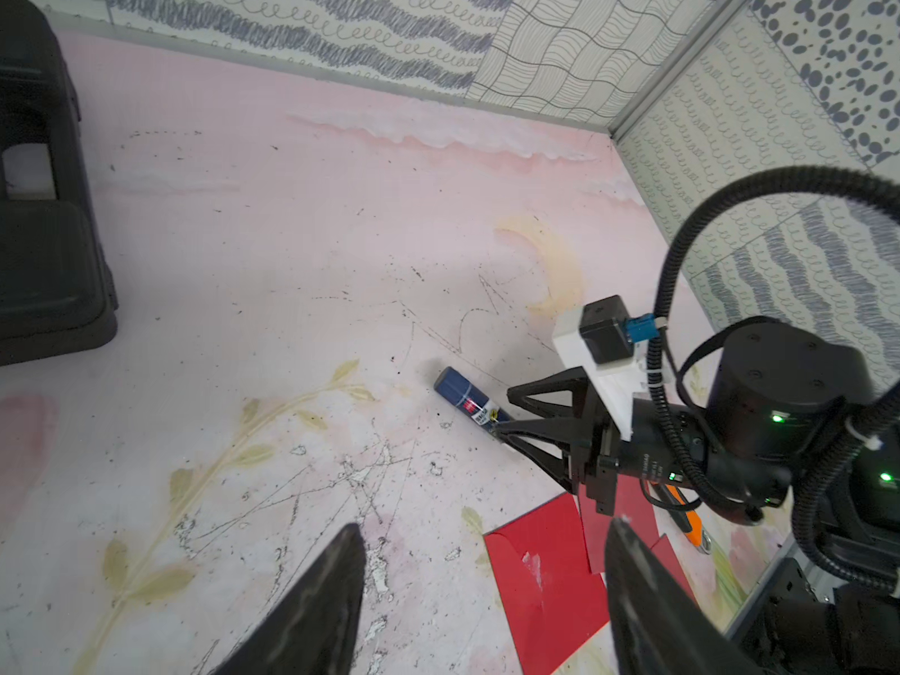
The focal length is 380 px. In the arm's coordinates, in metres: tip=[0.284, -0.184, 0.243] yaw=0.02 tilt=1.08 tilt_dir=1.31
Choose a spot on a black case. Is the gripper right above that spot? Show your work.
Black case: pixel (36, 282)
Going straight down, the gripper lands at: (335, 561)
Error right in the picture ≈ -0.188 m
Error up in the picture ≈ 0.117 m
Picture right, in the arm's axes = (cos(yaw), sin(yaw)) = (cos(0.02), sin(0.02)) = (1.000, 0.020)
Picture up, in the arm's axes = (-sin(yaw), cos(yaw)) = (-0.020, 1.000)
Move = error right × picture right + error up × picture up = -0.188 × (1.000, 0.020) + 0.117 × (-0.020, 1.000) = (-0.190, 0.113) m
Target = tip + move = (0.284, -0.184) + (-0.190, 0.113) = (0.094, -0.071) m
Length of the move = √((-0.190)² + 0.113²) = 0.221 m
Lined up (within 0.02 m)? 0.221 ≥ 0.02, so no
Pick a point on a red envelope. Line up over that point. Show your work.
Red envelope: pixel (553, 596)
Going straight down, the gripper lands at: (335, 561)
Error right in the picture ≈ 0.193 m
Error up in the picture ≈ -0.024 m
Picture right, in the arm's axes = (cos(yaw), sin(yaw)) = (cos(0.02), sin(0.02)) = (1.000, 0.020)
Picture up, in the arm's axes = (-sin(yaw), cos(yaw)) = (-0.020, 1.000)
Move = error right × picture right + error up × picture up = 0.193 × (1.000, 0.020) + (-0.024) × (-0.020, 1.000) = (0.193, -0.020) m
Target = tip + move = (0.284, -0.184) + (0.193, -0.020) = (0.477, -0.204) m
Length of the move = √(0.193² + (-0.020)²) = 0.194 m
Lined up already (within 0.02 m)? 0.194 ≥ 0.02, so no
